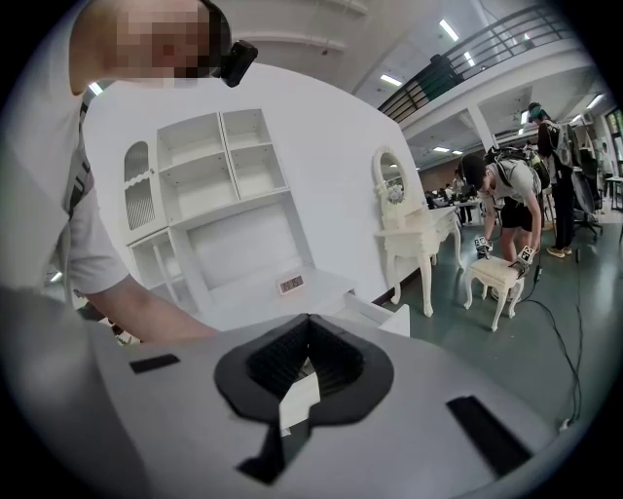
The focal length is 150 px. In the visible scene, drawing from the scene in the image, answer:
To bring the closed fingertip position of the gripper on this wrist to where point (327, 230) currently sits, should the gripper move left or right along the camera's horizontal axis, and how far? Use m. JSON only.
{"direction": "right", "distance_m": 0.131}

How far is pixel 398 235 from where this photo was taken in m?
1.136

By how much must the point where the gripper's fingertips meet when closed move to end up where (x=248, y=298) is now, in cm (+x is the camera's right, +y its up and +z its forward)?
(-34.2, -24.5, 64.2)

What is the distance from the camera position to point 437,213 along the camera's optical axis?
1242mm

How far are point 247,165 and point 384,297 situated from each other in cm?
176.8

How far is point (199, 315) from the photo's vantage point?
663 mm

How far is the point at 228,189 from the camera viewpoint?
902 mm

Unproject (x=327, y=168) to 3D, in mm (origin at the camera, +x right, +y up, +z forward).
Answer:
(131, 649, 1164)

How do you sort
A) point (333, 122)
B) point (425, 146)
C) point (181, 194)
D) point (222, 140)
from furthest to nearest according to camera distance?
point (425, 146)
point (333, 122)
point (181, 194)
point (222, 140)

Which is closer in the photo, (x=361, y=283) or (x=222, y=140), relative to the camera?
(x=222, y=140)

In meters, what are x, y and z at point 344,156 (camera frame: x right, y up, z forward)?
(0.296, 0.816, 1.230)

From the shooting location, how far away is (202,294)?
73.0 centimetres

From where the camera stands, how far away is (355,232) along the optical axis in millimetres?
1281

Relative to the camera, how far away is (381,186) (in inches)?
51.46

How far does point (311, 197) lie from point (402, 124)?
3.724 meters

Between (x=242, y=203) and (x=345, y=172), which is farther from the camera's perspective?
(x=345, y=172)

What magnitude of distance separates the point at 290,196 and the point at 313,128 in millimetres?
796

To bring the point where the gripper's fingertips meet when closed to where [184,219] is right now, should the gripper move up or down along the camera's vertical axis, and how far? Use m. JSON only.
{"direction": "up", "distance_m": 0.180}

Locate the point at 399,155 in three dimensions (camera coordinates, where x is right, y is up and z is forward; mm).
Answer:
(1085, 1106, 1506)

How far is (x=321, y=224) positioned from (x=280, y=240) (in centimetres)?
34.0

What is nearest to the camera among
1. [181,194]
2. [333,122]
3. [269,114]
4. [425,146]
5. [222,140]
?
[222,140]

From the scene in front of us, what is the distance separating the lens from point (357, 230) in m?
1.289

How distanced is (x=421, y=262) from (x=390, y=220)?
0.492 meters

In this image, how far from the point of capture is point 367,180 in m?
1.339

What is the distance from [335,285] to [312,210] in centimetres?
67.5

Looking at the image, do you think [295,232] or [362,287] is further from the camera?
[362,287]

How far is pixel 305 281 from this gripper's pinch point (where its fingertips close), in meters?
0.679
